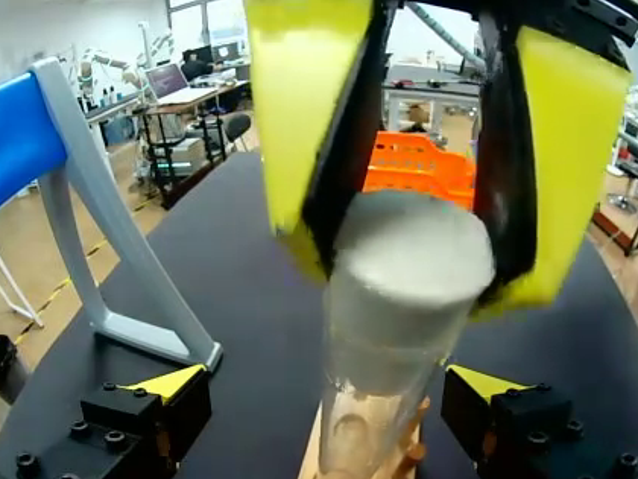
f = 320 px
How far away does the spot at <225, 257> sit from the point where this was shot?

39.1 cm

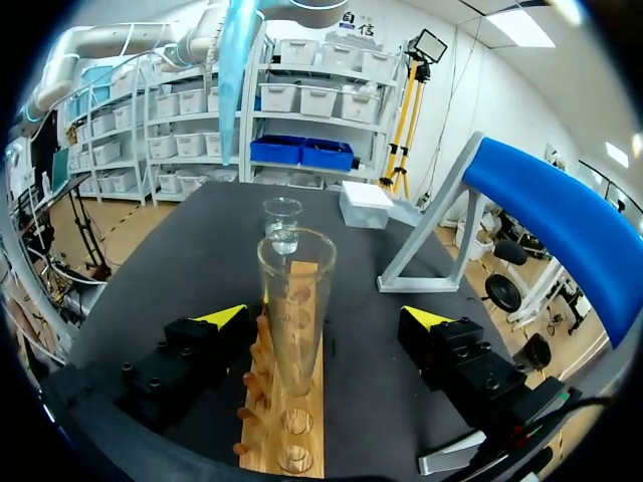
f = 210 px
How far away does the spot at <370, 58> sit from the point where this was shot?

121.3 cm

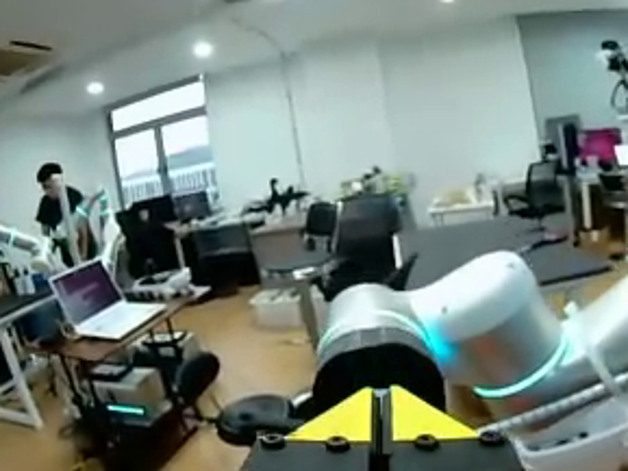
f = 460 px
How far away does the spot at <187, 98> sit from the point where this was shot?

517.4 cm

